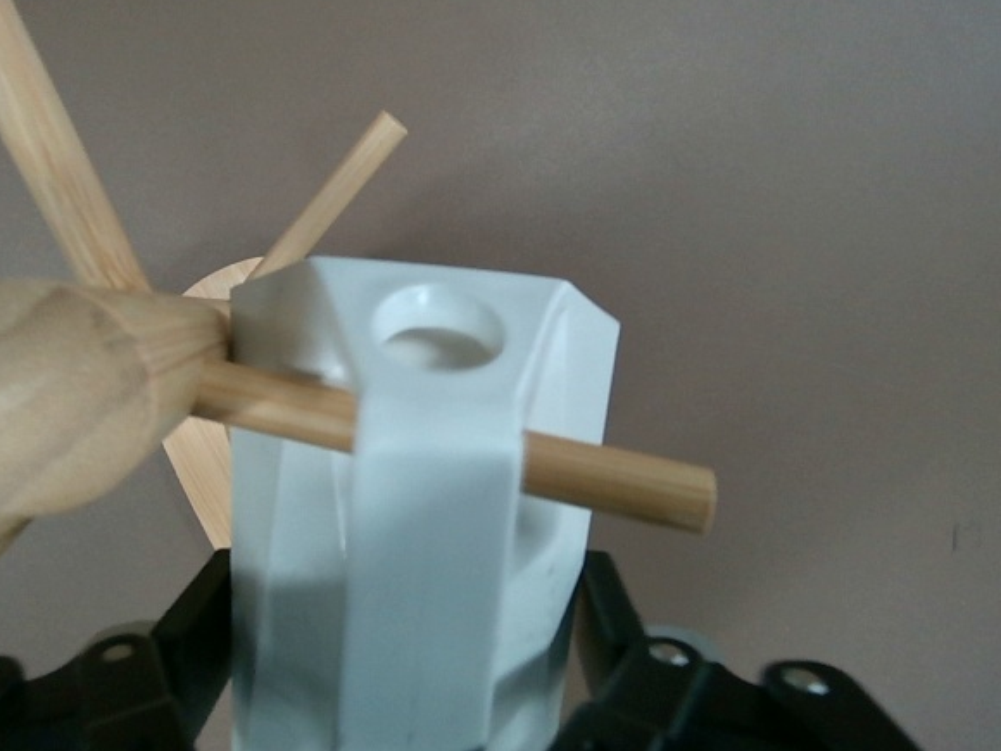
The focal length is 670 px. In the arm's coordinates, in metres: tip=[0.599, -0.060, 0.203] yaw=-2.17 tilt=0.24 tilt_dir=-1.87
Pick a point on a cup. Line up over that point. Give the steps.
Cup: at (415, 513)
Spot straight below the gripper: (412, 600)
Error right in the picture ≈ -0.009 m
Error up in the picture ≈ 0.040 m
Picture right, in the arm's axes = (cos(yaw), sin(yaw)) = (cos(-2.17), sin(-2.17)) = (-0.564, -0.826)
Picture up, in the arm's axes = (-sin(yaw), cos(yaw)) = (0.826, -0.564)
Move = error right × picture right + error up × picture up = -0.009 × (-0.564, -0.826) + 0.040 × (0.826, -0.564) = (0.038, -0.015) m
Goal = tip + move = (0.599, -0.060) + (0.038, -0.015) = (0.637, -0.075) m
Length of the move = √(0.038² + (-0.015)²) = 0.041 m
Lined up to begin with (within 0.02 m)? 0.041 ≥ 0.02, so no
